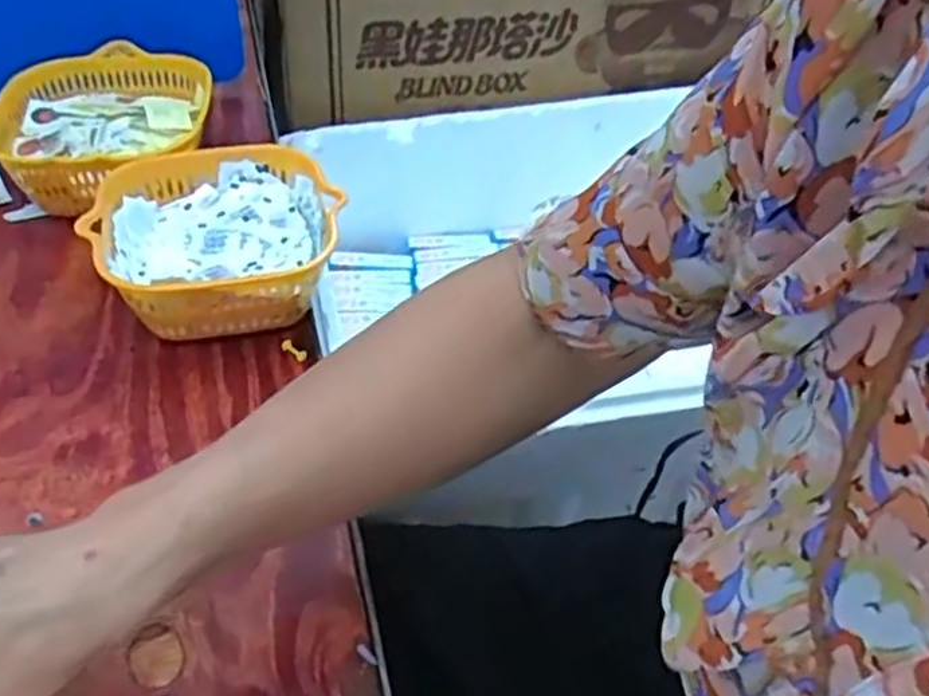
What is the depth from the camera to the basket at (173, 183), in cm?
51.3
